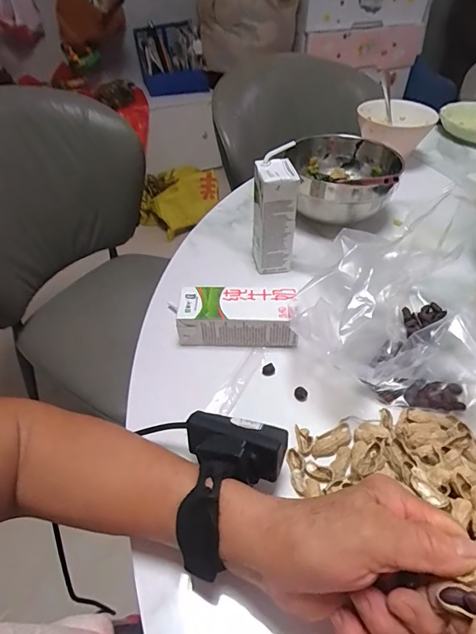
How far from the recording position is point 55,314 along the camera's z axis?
0.921 metres

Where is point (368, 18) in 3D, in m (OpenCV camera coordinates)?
(0.716, -1.645, 2.208)

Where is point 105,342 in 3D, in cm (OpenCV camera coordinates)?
(-29.1, 5.6, 88.3)

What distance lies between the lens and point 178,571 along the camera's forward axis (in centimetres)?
26.9

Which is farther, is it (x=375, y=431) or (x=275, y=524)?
(x=375, y=431)

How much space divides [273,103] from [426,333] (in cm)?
78.9

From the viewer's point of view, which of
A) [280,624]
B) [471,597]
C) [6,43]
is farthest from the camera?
[6,43]

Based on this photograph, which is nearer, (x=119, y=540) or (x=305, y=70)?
(x=119, y=540)

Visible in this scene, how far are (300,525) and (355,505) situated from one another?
3.0 centimetres

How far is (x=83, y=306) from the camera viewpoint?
946 millimetres

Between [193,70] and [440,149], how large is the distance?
1.938 meters

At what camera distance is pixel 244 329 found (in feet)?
1.275

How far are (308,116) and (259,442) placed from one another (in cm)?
94.9

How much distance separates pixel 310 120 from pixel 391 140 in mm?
412

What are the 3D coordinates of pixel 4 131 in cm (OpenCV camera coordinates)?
(-49.4, -39.4, 85.1)

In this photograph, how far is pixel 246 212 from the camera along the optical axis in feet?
1.952

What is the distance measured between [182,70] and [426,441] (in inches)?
101.19

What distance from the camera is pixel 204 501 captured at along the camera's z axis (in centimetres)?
23.0

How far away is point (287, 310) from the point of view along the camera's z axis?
38.8 cm

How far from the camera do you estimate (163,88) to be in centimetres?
243.0

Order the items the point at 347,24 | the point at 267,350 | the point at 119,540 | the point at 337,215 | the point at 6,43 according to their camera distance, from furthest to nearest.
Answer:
the point at 347,24 > the point at 6,43 > the point at 337,215 > the point at 119,540 > the point at 267,350

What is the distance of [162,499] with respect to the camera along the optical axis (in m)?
0.236

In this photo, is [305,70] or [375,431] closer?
[375,431]
